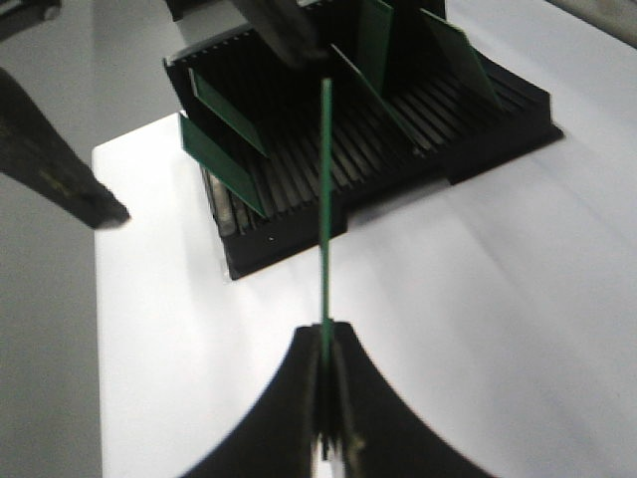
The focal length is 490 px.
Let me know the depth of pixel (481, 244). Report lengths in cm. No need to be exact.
The camera is separated from pixel (481, 244) by 31 centimetres.

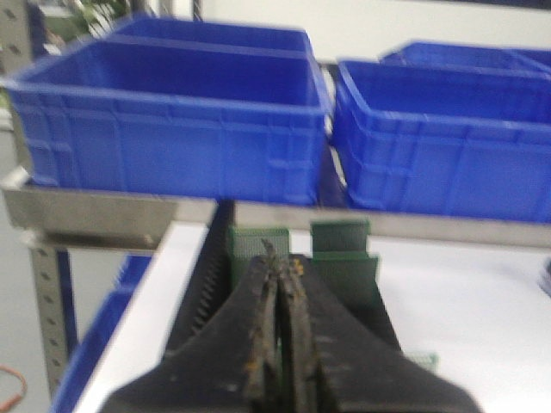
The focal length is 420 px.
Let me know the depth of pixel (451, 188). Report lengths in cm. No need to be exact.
The camera is separated from pixel (451, 188) by 59 centimetres.

